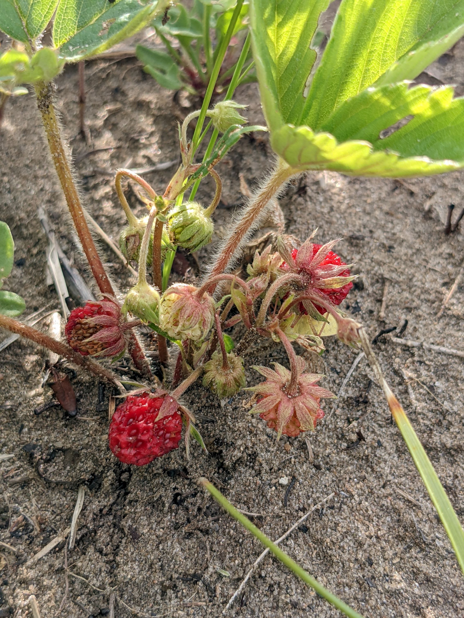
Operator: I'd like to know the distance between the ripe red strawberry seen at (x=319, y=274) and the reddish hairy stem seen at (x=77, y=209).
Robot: 48 millimeters
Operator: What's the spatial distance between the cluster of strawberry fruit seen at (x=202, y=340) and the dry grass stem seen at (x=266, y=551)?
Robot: 44 millimeters
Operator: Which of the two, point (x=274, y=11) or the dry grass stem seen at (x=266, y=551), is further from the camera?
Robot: The dry grass stem seen at (x=266, y=551)
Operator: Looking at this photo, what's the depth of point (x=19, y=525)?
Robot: 128 millimeters
